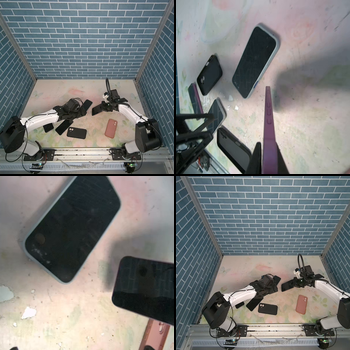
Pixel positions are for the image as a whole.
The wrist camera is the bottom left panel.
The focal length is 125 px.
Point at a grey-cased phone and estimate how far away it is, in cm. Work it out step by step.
Pixel: (72, 221)
Opposite edges: (39, 264), (107, 177)
Span in pixels = sqrt((107 - 39)**2 + (264 - 177)**2) = 110 px
Real span ~ 14.6 cm
Depth = focal length * real span / span in pixels = 125 * 14.6 / 110 = 16.6 cm
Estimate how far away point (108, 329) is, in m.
0.219
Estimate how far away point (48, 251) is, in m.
0.145
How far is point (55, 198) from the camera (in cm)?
15.3
